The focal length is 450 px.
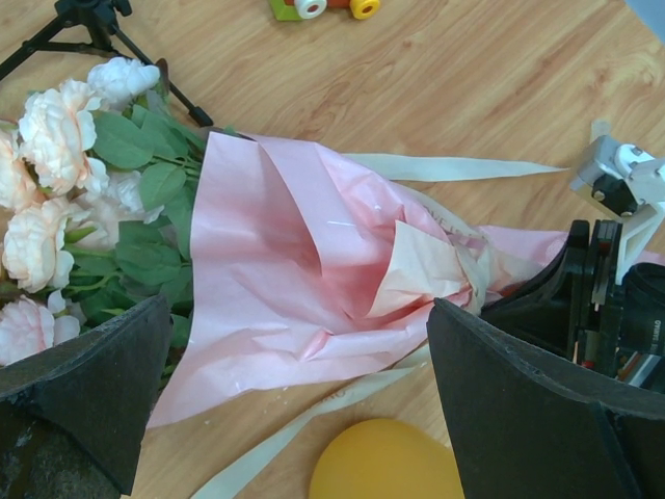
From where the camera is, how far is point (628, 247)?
271 millimetres

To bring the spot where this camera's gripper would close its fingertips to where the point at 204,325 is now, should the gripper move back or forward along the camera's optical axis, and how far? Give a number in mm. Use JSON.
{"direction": "forward", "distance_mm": 122}

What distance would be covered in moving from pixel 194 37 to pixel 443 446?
420mm

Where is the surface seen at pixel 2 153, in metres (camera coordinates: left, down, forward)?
(0.213, -0.062, 0.274)

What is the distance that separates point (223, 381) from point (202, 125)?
0.224 m

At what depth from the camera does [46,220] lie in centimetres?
28.0

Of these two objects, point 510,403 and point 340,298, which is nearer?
point 510,403

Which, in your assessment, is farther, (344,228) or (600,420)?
(344,228)

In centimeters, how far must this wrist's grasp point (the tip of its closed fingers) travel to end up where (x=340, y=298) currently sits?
17.9

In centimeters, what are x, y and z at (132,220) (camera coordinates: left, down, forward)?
(14.2, -2.0, 31.0)

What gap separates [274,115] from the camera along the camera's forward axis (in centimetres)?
41.4

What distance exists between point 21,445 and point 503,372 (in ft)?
0.294

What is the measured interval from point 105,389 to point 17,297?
0.260m

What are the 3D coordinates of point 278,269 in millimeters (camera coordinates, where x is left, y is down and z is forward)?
(38, 14, 313)

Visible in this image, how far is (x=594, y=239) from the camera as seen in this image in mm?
299

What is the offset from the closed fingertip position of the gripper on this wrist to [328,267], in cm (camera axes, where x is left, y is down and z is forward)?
(-0.8, -0.6, 16.5)

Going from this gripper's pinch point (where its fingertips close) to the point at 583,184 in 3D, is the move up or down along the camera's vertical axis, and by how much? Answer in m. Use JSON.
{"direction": "up", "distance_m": 0.057}

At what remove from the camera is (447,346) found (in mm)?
131

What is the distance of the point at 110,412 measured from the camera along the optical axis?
98mm

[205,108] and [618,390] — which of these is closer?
[618,390]

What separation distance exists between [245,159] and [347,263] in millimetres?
102

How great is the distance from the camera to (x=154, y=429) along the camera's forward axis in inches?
13.55

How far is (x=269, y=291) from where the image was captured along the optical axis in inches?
11.90

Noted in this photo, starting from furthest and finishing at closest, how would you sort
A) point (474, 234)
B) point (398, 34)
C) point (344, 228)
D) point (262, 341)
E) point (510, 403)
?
point (398, 34), point (474, 234), point (344, 228), point (262, 341), point (510, 403)

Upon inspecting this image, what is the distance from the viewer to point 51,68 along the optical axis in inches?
14.57

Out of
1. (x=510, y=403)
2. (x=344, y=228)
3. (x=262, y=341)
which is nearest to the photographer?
(x=510, y=403)

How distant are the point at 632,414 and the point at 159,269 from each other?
11.86 inches
